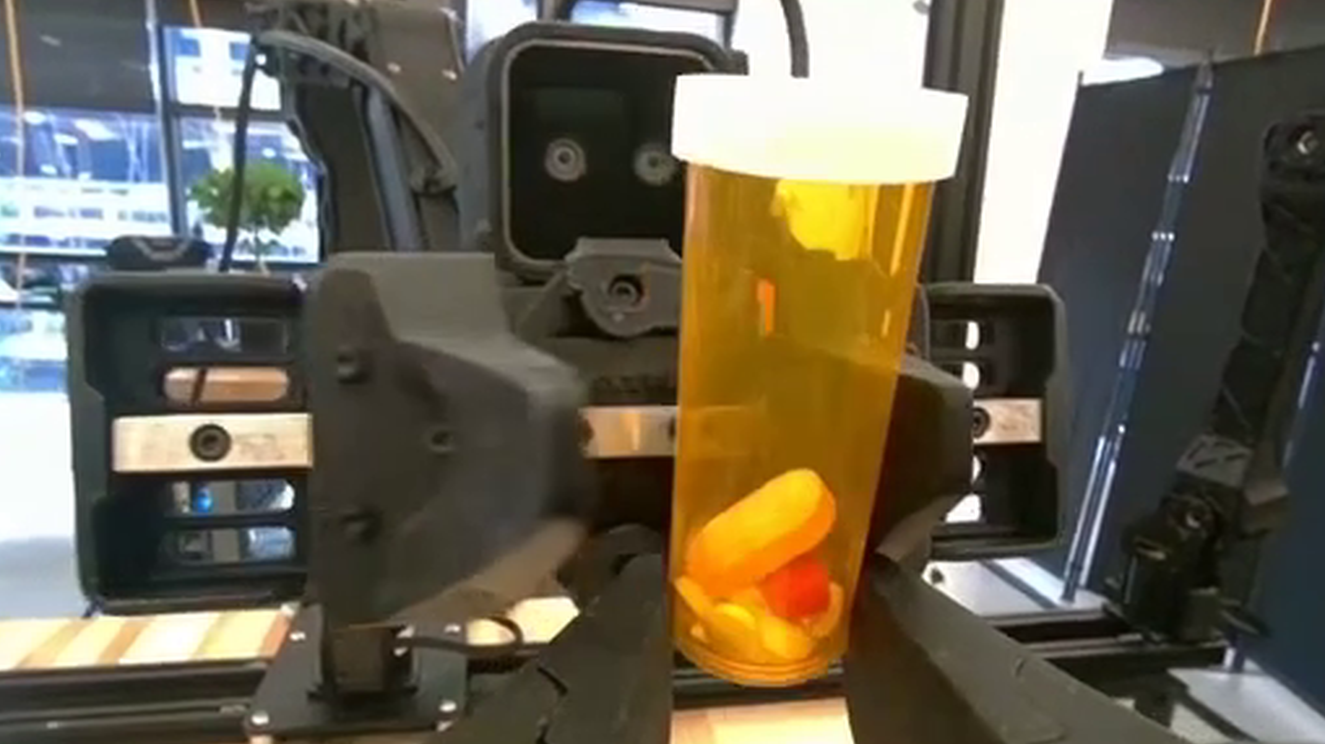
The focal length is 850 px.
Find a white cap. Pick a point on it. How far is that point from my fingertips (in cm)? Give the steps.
Where the fingertips would meet: pixel (748, 595), depth ≈ 11.0 cm
White cap: pixel (784, 128), depth ≈ 7.2 cm
Ahead = object depth − fingertip depth = 7.2 − 11.0 = -3.8 cm
Right of the fingertips ≈ 0.0 cm
Down from the fingertips ≈ -4.6 cm
Distance = √(ahead² + right² + down²) = √((-3.8)² + 0.0² + (-4.6)²) = 6.0 cm
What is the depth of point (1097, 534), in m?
2.88
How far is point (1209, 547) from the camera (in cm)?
63.7
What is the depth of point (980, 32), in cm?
50.2
